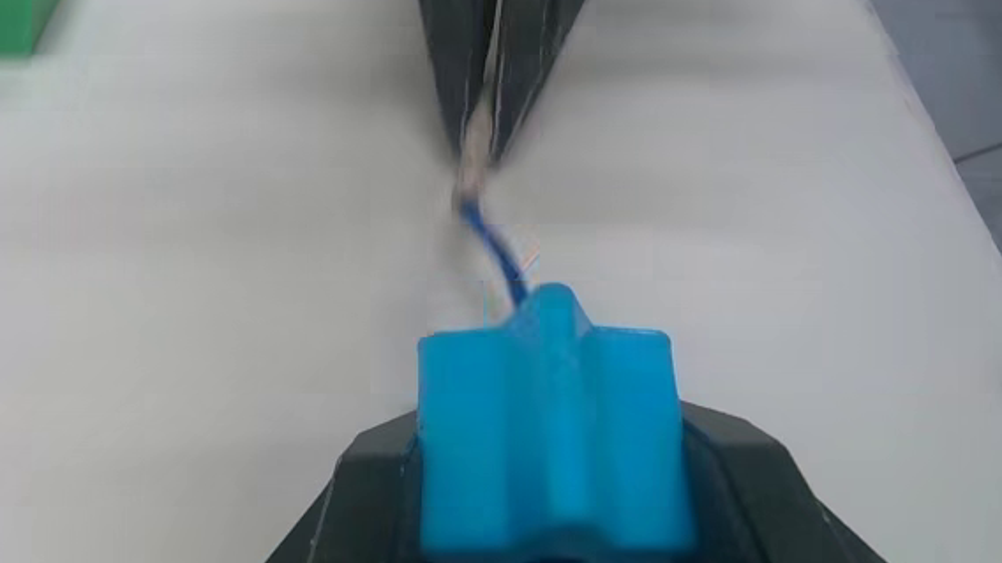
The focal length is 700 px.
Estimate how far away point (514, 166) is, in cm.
13.4
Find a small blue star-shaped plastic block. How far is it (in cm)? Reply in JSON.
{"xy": [551, 422], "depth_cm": 7.6}
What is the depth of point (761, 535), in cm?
6.4
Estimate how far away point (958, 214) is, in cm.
13.3
